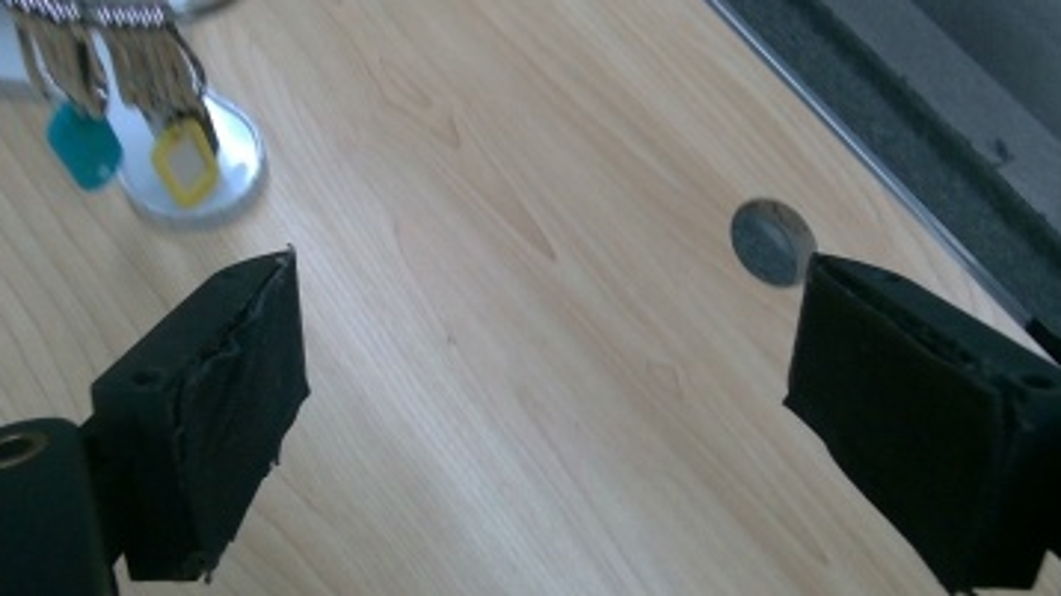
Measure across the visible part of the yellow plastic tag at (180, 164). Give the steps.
Real size ≈ 2.3 cm
Opposite edges: (162, 174), (212, 149)
Size in the image = √((212 - 162)² + (174 - 149)²) = 56 px
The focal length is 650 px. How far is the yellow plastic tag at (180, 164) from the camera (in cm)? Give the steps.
Distance = focal length · real size / size in the image = 650 · 2.3 / 56 = 26.7 cm
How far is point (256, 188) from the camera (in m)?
0.275
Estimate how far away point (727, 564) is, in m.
0.269
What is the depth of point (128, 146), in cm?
26.6
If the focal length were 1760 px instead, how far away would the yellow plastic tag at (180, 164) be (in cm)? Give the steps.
Distance = focal length · real size / size in the image = 1760 · 2.3 / 56 = 72.3 cm
